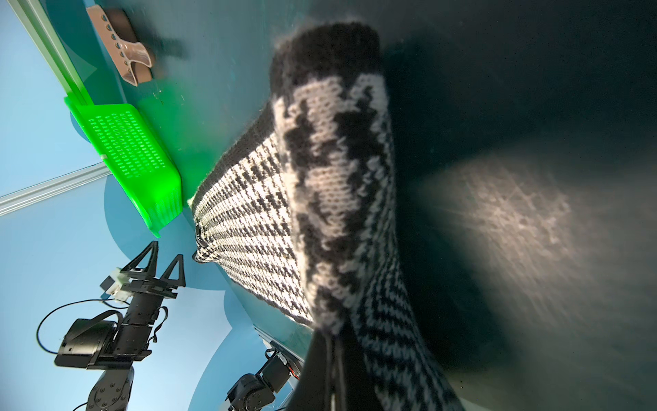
Distance of pixel (471, 100) from the lens? No need to be exact. Answer in a sentence. Looking through the camera, pixel (471, 100) is about 8 centimetres away.
Is pixel (452, 230) or is pixel (132, 176) the farther one from the camera? Answer in a sentence. Of pixel (452, 230) and pixel (132, 176), the more distant from the viewpoint is pixel (132, 176).
Do you think pixel (64, 394) or pixel (154, 138) is closer to the camera? Answer in a sentence. Depth-wise, of pixel (64, 394) and pixel (154, 138), the nearer is pixel (154, 138).
camera to pixel (171, 293) distance pls
No need to be exact. Answer in a sentence. Pixel (171, 293) sits 54 centimetres from the camera.
